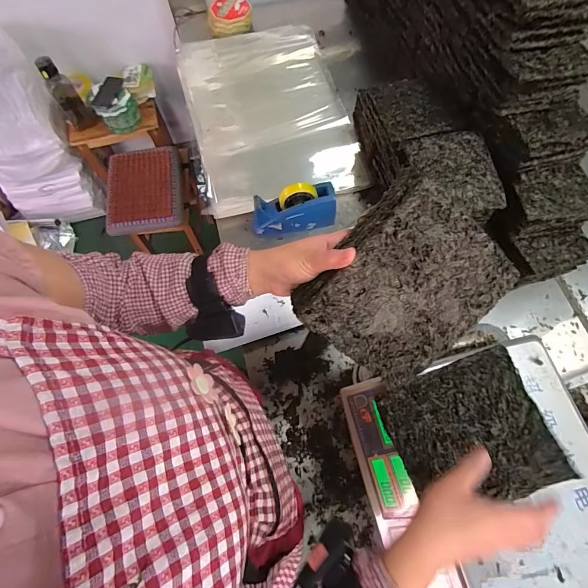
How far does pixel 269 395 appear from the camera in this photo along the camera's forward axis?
29.79 inches

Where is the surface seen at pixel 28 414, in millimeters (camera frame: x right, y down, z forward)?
(-153, 70, 201)

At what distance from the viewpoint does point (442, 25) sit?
0.861 metres

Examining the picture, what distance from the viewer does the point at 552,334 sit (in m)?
0.788

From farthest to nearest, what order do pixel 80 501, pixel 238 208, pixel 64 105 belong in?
pixel 64 105
pixel 238 208
pixel 80 501

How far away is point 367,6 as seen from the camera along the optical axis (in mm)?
1155

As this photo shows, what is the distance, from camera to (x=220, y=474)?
28.3cm

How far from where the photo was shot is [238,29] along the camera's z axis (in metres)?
1.170

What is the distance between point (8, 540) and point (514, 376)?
0.546 meters

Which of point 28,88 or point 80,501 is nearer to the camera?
point 80,501

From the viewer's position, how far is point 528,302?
0.822 m

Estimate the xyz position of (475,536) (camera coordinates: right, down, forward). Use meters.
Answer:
(0.171, 0.229, 0.328)

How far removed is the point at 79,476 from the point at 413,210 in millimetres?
347

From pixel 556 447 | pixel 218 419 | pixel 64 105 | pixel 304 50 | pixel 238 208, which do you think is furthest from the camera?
pixel 64 105

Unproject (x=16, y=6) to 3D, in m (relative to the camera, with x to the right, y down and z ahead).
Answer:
(-0.939, -0.974, 1.179)

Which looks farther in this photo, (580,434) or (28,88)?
(28,88)

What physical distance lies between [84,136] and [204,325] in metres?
1.279

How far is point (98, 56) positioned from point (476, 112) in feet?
4.862

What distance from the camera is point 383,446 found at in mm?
534

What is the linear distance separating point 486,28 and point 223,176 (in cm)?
67.9

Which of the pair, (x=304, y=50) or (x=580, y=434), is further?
(x=304, y=50)

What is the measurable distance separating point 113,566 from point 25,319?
0.543ft

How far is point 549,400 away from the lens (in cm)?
48.8
